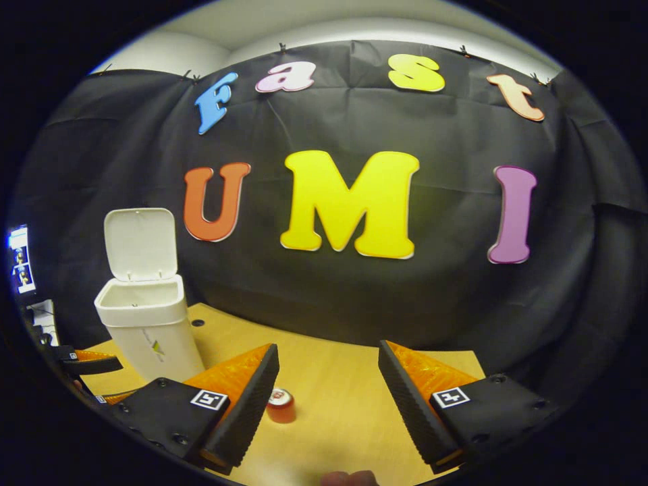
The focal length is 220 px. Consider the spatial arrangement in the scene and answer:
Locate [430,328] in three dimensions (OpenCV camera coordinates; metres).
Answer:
(0.310, 0.279, 0.527)

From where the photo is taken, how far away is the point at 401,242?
0.50 m

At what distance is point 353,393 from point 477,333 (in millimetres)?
422

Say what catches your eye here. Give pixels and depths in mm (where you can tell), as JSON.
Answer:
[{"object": "desk", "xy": [334, 379], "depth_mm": 453}, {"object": "pop can", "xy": [282, 405], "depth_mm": 269}, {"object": "lit monitor", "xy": [21, 259]}]

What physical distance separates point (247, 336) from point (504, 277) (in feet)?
2.61

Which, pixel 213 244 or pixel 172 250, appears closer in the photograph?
pixel 172 250

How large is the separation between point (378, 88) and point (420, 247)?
584 millimetres

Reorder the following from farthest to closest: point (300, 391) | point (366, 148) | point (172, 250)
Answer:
point (366, 148) → point (172, 250) → point (300, 391)

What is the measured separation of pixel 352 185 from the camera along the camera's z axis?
533 mm

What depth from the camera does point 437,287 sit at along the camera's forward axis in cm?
49.2

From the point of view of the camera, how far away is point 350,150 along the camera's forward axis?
1.754 feet

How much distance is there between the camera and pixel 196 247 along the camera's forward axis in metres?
0.68

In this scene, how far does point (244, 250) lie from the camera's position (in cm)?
64.4

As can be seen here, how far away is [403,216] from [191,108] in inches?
42.88

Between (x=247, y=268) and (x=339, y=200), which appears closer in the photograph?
(x=339, y=200)

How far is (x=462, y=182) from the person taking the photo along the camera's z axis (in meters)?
0.45

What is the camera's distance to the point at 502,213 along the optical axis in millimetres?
411

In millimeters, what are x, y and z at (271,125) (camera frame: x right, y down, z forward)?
(-173, -433, 594)
